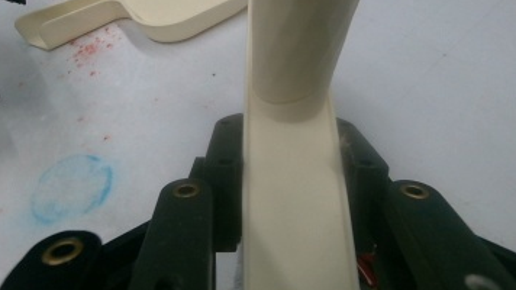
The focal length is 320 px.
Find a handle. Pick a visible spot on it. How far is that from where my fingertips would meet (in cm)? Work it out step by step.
Where the fingertips would meet: pixel (280, 150), depth ≈ 11.2 cm
Handle: pixel (54, 25), depth ≈ 25.3 cm
Ahead = object depth - fingertip depth = 25.3 - 11.2 = 14.1 cm
Right of the fingertips ≈ -17.2 cm
Down from the fingertips ≈ -9.2 cm
Total distance = √(ahead² + right² + down²) = √(14.1² + (-17.2)² + (-9.2)²) = 24.1 cm
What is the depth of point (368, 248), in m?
0.079
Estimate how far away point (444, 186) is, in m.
0.163
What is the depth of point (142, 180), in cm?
18.3
